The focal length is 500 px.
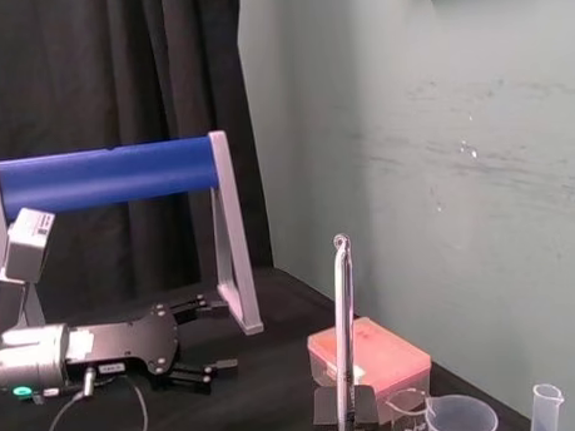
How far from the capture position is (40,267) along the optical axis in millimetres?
371

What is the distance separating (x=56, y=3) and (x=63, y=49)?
0.102 m

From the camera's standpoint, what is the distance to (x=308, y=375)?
1.902 ft

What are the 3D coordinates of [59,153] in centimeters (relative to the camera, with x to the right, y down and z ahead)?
(-56.1, -15.3, 124.8)

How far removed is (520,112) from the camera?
70.4cm

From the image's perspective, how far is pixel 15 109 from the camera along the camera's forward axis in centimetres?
121.0

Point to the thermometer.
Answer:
(342, 341)

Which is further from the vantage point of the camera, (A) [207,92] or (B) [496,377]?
(A) [207,92]

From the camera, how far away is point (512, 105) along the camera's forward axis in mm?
713

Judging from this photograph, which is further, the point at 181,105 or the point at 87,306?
the point at 87,306

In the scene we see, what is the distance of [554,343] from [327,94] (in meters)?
0.711

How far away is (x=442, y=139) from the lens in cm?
85.3

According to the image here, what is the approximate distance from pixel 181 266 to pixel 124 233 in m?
0.159

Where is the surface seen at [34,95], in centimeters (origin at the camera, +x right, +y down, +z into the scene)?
(-60.1, -28.5, 120.7)

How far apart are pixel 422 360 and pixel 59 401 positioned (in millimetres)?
421

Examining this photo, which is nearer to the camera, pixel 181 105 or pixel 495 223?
pixel 495 223

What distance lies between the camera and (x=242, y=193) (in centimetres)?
105.6

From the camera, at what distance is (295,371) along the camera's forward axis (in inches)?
23.30
